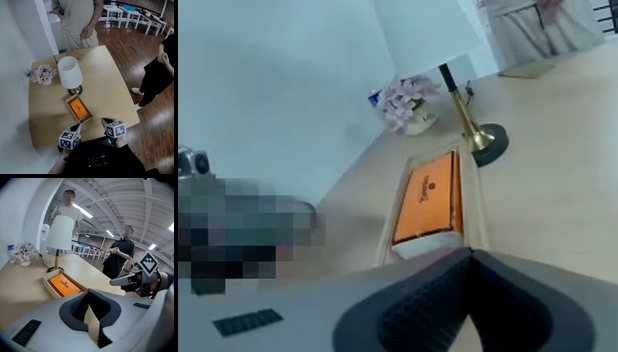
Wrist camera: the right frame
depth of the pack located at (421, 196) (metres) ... 0.304
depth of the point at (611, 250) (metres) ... 0.149
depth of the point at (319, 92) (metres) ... 0.729
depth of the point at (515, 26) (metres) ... 0.607
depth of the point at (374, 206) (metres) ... 0.508
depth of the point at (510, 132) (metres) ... 0.405
